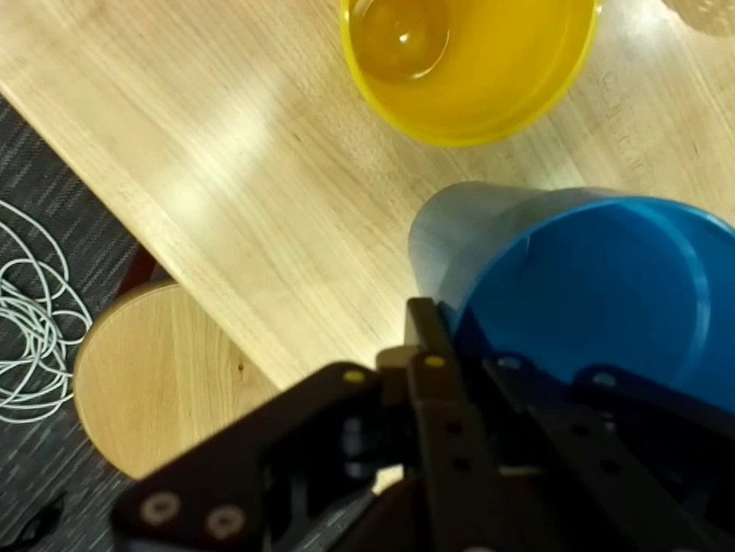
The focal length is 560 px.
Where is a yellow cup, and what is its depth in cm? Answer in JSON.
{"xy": [463, 64], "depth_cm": 27.4}
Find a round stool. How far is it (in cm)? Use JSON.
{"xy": [167, 380], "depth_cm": 72.3}
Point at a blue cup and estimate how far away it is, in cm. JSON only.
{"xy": [589, 277], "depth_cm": 21.7}
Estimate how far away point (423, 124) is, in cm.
20.8
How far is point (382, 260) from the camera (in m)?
0.352
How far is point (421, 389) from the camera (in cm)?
11.5
